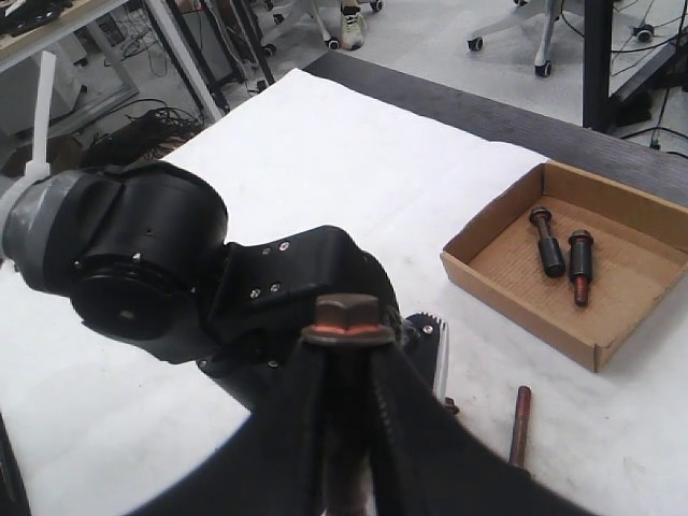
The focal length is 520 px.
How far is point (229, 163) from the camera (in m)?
0.759
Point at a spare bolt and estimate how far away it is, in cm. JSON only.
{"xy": [518, 425], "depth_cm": 38.7}
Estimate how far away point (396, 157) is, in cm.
65.5
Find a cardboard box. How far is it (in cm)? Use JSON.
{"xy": [515, 306], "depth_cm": 43.0}
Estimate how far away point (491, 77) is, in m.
1.935
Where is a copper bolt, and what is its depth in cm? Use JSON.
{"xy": [346, 318], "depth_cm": 10.7}
